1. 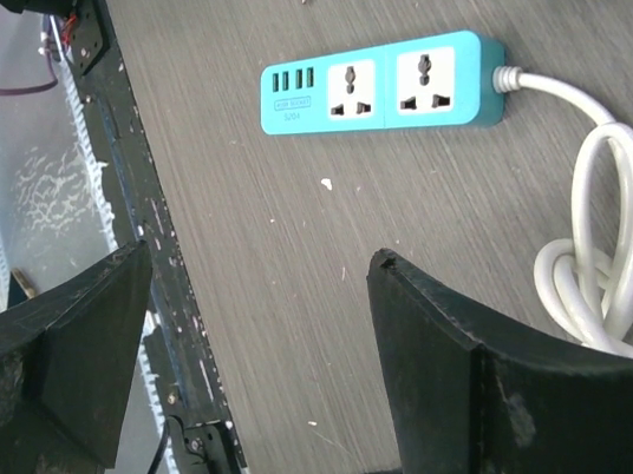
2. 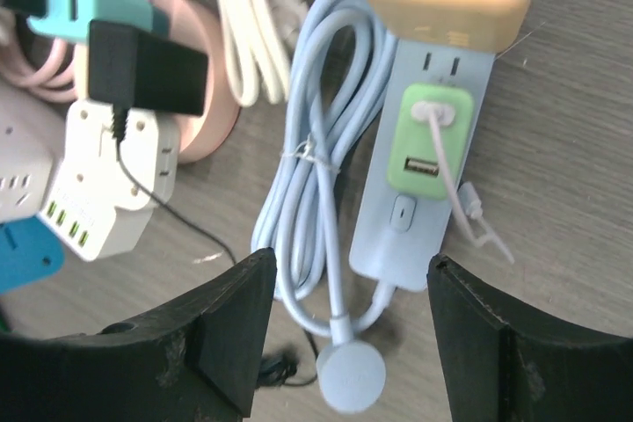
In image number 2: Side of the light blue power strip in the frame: left.
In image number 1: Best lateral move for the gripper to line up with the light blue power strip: right.
